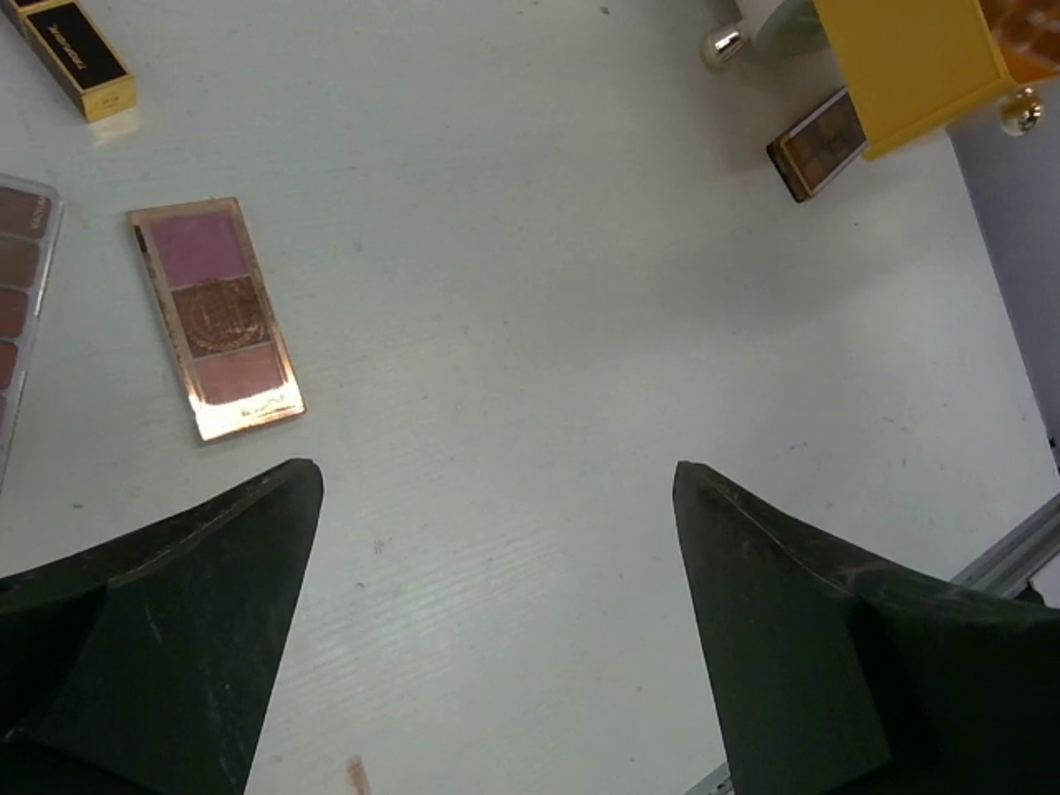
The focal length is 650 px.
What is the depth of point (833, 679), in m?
0.074
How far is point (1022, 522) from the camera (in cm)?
58.6
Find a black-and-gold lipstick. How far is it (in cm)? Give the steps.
Location: (73, 53)
Edge pixels: (49, 68), (100, 31)
Size in pixels = √((100 − 49)² + (68 − 31)²) = 63 px
Real size ≈ 2.6 cm
Depth = focal length × real size ÷ size in pixels = 650 × 2.6 ÷ 63 = 26.8 cm
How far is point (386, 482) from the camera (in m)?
0.321
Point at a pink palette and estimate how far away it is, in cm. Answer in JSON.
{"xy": [216, 320], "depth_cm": 29.1}
